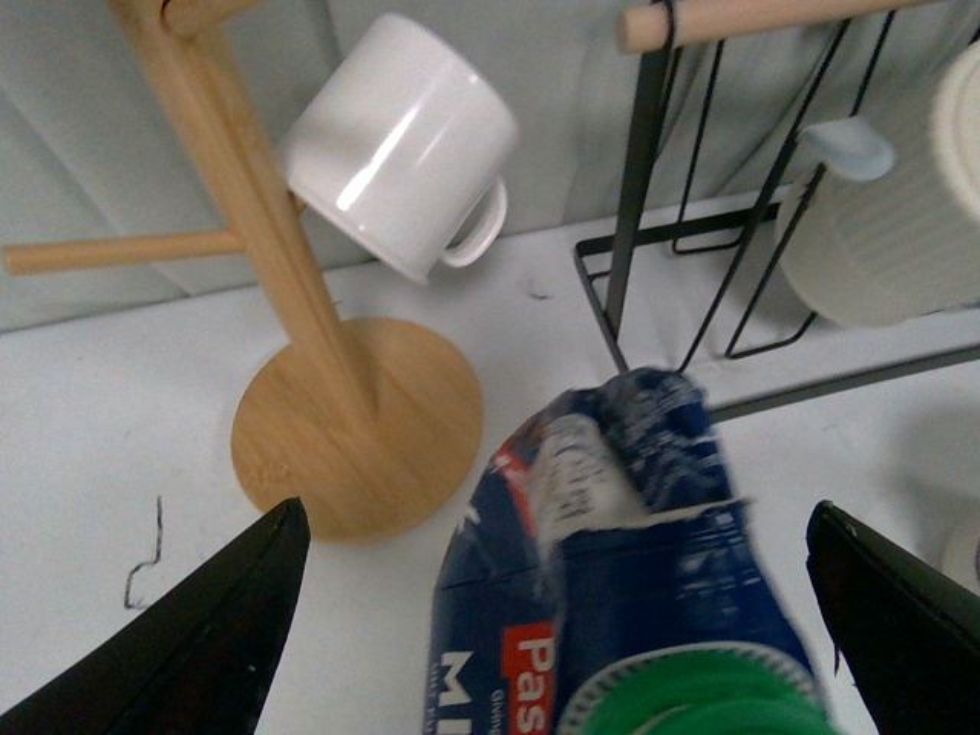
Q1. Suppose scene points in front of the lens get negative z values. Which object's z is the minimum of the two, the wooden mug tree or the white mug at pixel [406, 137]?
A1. The wooden mug tree

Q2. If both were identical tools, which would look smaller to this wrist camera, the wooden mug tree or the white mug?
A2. The wooden mug tree

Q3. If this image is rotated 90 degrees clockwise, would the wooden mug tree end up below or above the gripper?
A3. Above

